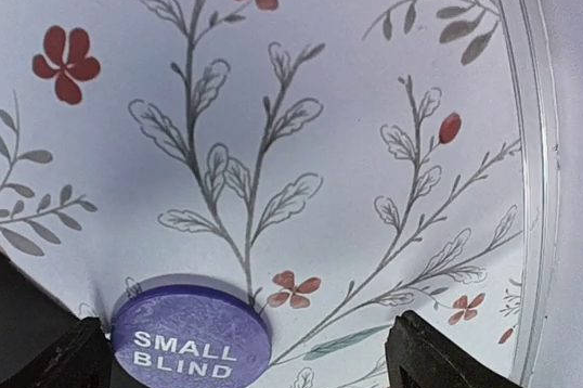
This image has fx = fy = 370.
**Question:** Which side of the fingers is the purple small-blind disc on, and how far over in cm? Format: JSON Use signs: + is left.
**Answer:** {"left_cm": 1.6}

